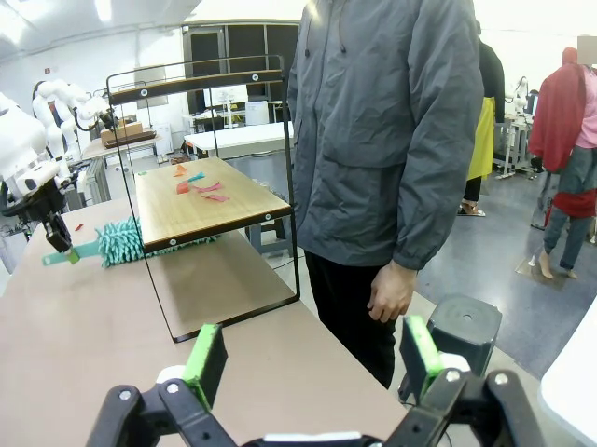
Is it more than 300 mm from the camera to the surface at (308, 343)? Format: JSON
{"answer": true}
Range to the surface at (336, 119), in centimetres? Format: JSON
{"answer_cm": 55.8}
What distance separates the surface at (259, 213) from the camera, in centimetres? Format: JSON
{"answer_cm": 44.0}
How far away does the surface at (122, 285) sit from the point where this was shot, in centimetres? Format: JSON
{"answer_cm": 58.3}
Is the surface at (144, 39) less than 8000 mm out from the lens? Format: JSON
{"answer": true}
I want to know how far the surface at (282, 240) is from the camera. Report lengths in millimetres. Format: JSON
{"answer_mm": 2435}
